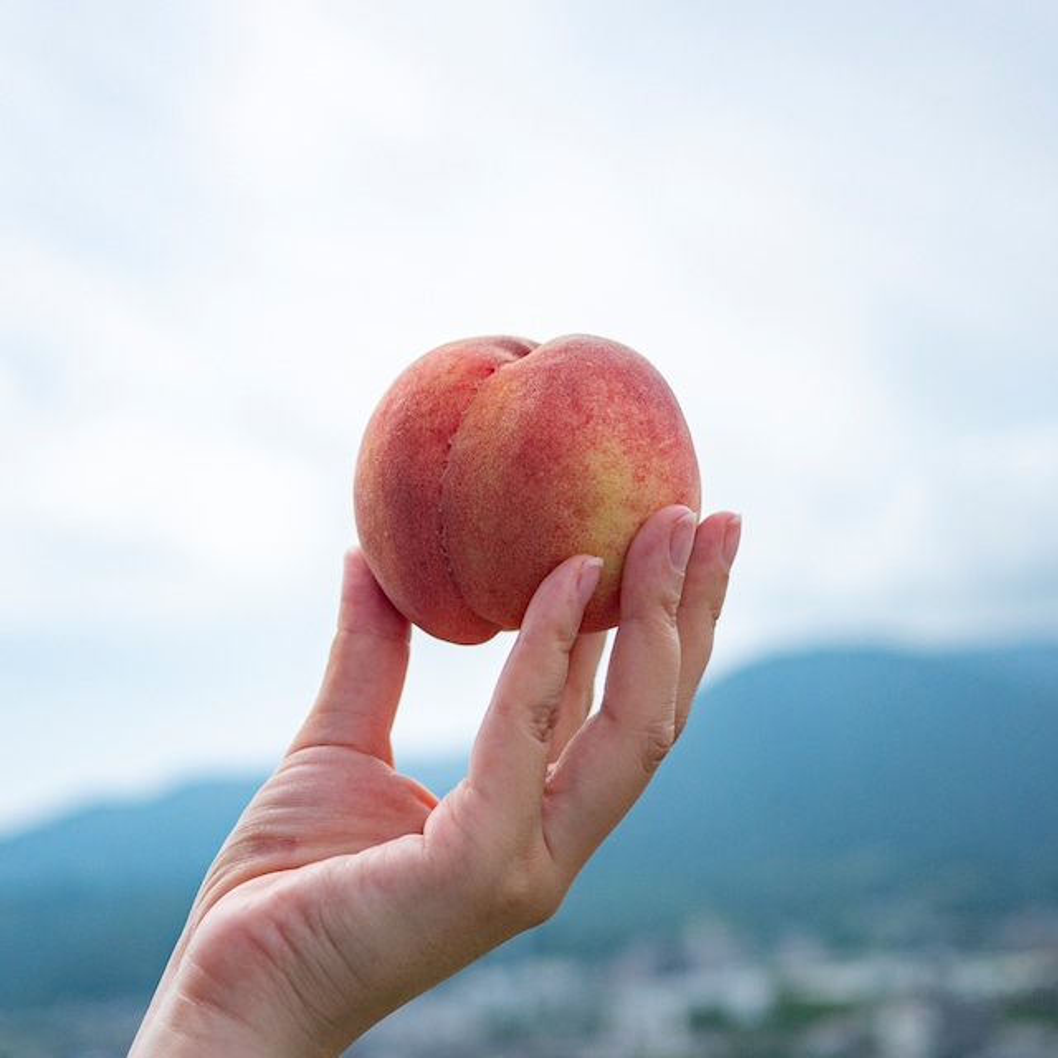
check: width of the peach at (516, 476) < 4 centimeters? No
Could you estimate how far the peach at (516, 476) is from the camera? 39.7 centimeters
